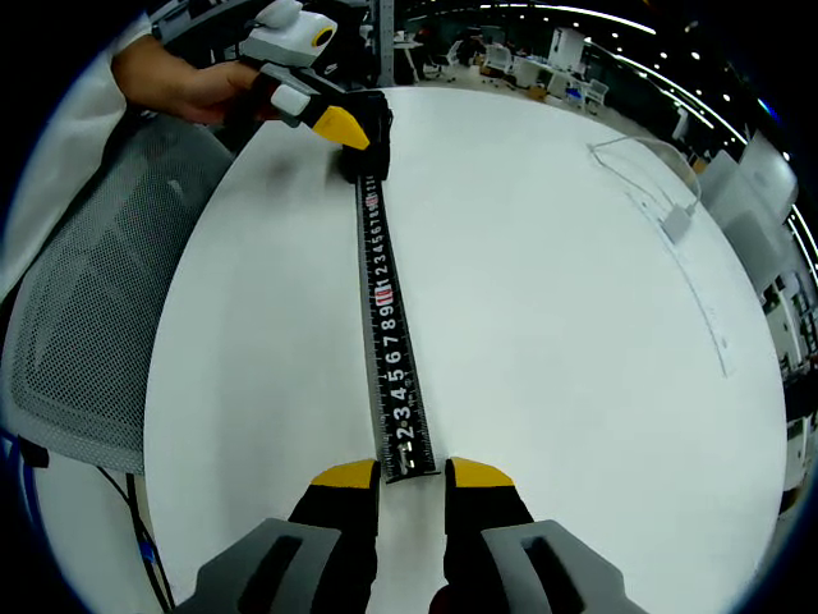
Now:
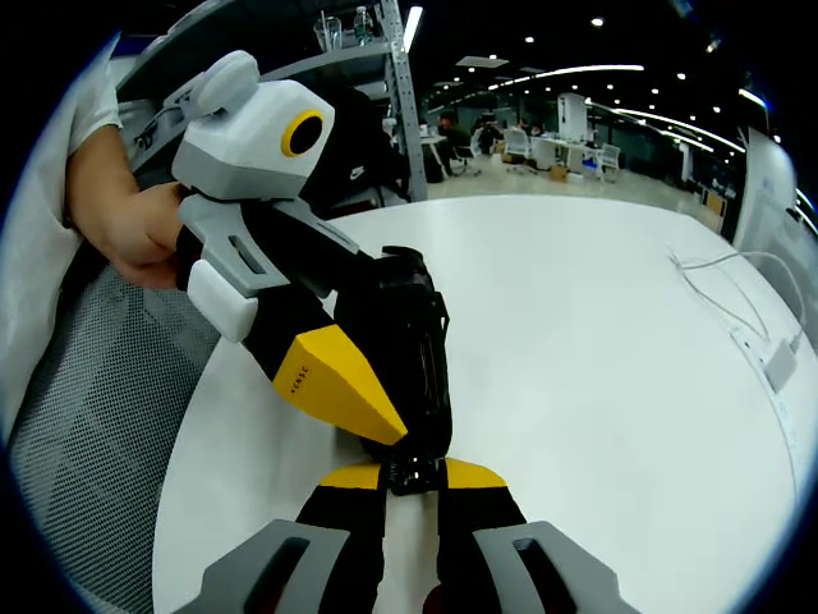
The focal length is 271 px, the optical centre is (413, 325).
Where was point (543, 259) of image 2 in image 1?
[469, 119]
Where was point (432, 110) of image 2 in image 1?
[413, 19]
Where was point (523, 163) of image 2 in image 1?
[501, 77]
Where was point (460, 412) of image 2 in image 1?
[397, 167]
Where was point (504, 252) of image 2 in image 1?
[441, 114]
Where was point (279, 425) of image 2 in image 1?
[287, 183]
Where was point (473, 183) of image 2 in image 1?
[443, 86]
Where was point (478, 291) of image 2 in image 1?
[417, 128]
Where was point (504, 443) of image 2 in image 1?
[420, 178]
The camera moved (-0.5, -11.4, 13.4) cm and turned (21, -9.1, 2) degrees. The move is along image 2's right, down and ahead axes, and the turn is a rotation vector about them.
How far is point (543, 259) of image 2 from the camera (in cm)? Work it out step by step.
Match in image 1: (469, 119)
Lens distortion: too large to triangulate
Depth ≈ 25.8 cm
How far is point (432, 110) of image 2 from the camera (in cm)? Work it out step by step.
Match in image 1: (413, 19)
Lens distortion: too large to triangulate
Depth ≈ 387.0 cm
